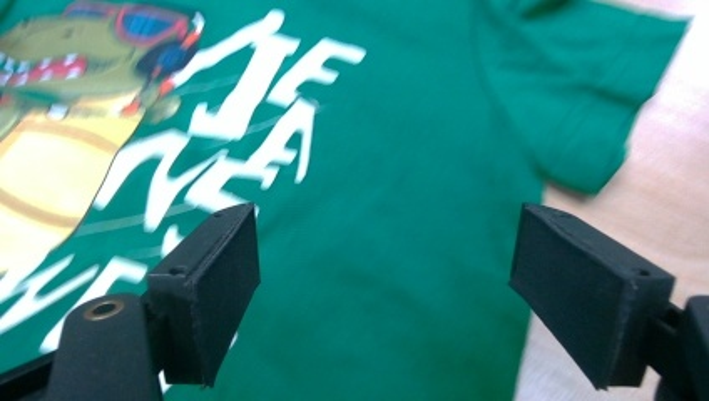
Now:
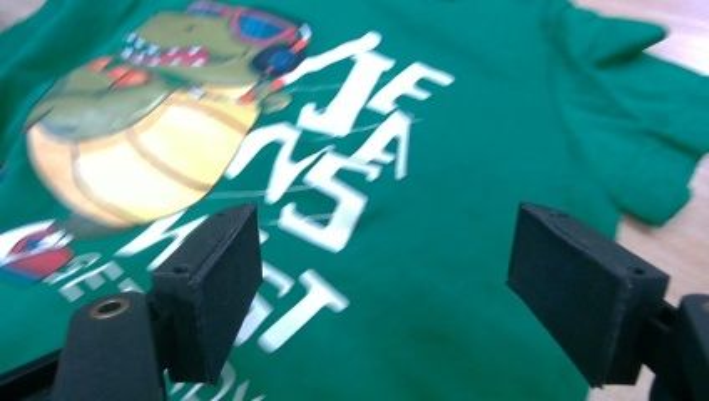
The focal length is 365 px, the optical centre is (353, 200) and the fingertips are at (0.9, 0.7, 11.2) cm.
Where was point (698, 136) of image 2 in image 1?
[635, 83]
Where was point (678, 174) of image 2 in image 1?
[613, 131]
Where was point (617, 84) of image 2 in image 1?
[547, 35]
